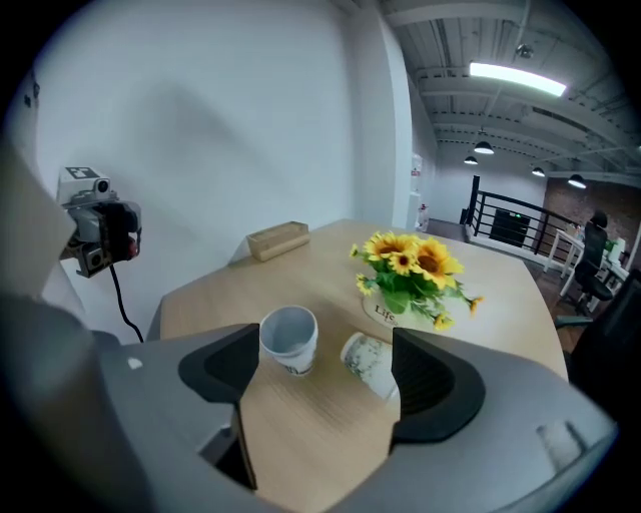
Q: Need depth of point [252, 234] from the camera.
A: 0.575m
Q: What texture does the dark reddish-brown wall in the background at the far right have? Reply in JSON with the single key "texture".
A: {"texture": "brick"}
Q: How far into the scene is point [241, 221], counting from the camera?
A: 0.541m
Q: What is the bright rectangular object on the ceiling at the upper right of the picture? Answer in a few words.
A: a ceiling light
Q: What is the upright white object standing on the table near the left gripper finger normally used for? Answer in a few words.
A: holding drinks
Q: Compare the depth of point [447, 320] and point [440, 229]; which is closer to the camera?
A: Point [447, 320]
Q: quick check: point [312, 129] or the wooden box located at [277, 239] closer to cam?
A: The wooden box located at [277, 239]
